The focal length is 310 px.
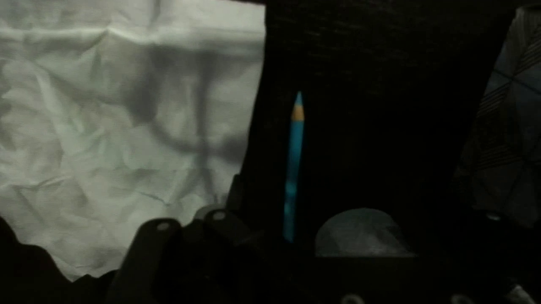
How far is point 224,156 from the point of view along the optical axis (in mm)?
173

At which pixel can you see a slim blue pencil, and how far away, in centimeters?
(294,164), 17.9 centimeters

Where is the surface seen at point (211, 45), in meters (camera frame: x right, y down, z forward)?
(-0.026, -0.047, 0.133)

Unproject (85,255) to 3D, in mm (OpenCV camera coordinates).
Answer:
(-128, 70, 213)

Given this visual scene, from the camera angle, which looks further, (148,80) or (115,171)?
(115,171)

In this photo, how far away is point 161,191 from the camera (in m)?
0.178

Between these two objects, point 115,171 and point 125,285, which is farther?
point 115,171

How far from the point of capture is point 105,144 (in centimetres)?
16.4

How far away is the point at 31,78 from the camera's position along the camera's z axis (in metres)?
0.147

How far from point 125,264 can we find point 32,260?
190 millimetres

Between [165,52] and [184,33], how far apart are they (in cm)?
1.2

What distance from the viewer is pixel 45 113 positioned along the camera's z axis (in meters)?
0.160

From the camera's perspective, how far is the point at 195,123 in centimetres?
16.3

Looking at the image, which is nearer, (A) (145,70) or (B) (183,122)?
(A) (145,70)

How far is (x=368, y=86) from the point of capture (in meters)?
0.164

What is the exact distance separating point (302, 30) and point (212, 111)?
5.8 cm

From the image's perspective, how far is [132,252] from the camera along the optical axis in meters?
0.094

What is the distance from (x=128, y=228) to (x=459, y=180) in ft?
0.667
